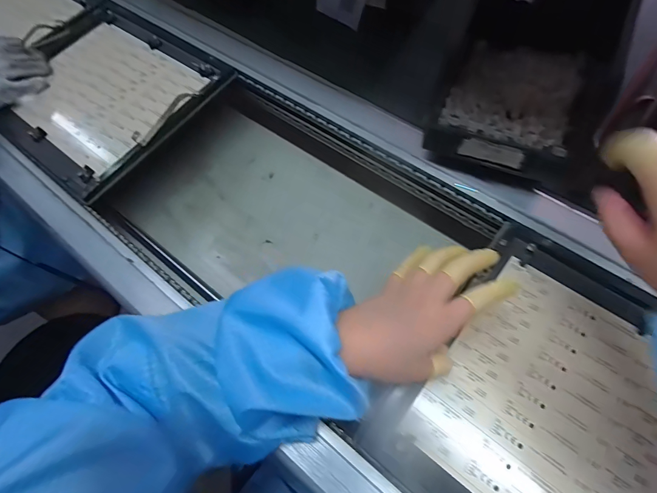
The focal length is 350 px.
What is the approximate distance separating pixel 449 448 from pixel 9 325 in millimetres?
914

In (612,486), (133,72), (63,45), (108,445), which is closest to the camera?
(108,445)

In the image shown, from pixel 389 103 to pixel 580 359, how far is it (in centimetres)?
38.2

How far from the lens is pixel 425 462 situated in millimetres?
291

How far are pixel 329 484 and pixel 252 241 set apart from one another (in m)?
0.34

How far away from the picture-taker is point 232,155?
59.7 centimetres

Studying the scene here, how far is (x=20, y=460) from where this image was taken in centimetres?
19.5

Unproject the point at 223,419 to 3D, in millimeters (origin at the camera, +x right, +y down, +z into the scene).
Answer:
(-80, 133, 261)

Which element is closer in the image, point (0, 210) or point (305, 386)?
point (305, 386)

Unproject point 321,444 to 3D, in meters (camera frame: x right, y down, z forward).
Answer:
(-0.006, 0.176, 0.299)

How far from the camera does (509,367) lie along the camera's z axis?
0.32 metres

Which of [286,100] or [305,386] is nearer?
[305,386]

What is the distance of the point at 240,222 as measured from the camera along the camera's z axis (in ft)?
1.78

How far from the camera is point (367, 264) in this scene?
51.8 centimetres

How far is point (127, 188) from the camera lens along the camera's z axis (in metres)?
0.50

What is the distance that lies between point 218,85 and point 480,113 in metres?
0.37

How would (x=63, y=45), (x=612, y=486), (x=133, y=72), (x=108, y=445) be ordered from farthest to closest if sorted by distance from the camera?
(x=63, y=45)
(x=133, y=72)
(x=612, y=486)
(x=108, y=445)

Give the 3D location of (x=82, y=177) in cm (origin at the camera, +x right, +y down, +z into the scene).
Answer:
(-33.0, -9.2, 47.7)

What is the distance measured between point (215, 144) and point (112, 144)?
0.14 m

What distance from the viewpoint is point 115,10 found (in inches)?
25.03

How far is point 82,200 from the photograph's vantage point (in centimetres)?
45.7

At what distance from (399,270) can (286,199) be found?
287 mm
